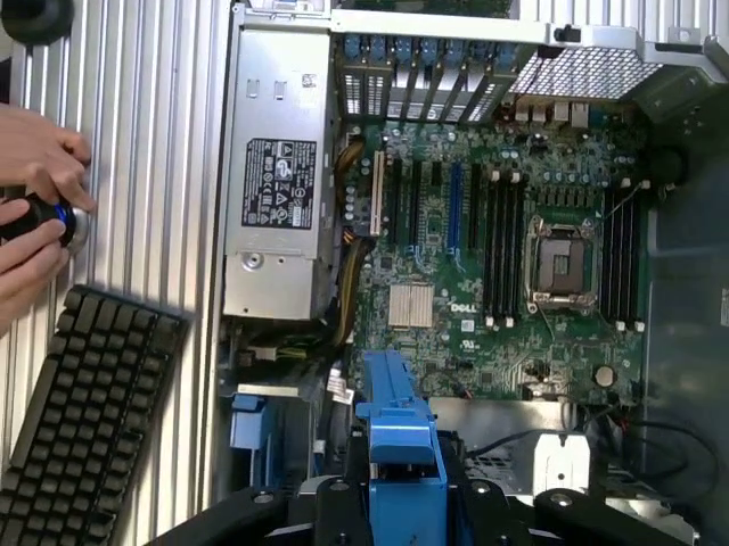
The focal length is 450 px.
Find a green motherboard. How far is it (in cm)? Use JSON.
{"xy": [489, 250], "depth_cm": 47.1}
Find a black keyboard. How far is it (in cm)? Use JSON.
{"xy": [81, 421], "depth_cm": 45.8}
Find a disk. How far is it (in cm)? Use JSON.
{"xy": [400, 455], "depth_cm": 12.1}
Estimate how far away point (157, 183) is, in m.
0.493
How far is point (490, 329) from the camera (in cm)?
47.0
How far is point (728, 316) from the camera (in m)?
0.367
